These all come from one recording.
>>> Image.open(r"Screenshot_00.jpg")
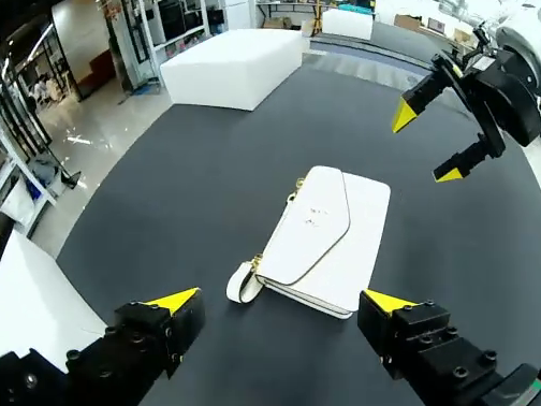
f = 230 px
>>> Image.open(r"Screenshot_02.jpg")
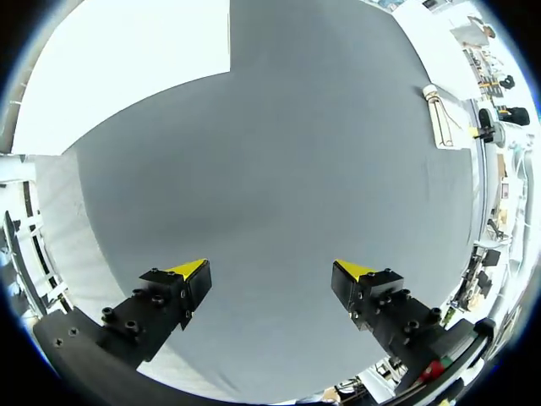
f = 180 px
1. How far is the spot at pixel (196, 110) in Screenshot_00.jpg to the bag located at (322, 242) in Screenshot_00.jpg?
21.5 inches
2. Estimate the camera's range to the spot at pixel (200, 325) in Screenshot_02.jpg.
9.7 inches
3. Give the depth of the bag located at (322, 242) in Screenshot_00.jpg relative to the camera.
10.8 inches
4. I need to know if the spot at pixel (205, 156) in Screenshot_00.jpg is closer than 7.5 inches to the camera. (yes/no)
No
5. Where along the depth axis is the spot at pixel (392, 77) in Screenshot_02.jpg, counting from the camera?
10.0 inches
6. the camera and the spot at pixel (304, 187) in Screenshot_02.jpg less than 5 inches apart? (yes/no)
No
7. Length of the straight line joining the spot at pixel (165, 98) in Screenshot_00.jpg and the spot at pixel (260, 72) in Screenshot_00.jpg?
107.8 inches
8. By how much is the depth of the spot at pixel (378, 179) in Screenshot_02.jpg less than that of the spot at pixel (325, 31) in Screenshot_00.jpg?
35.5 inches
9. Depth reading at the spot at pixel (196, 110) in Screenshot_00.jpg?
24.0 inches
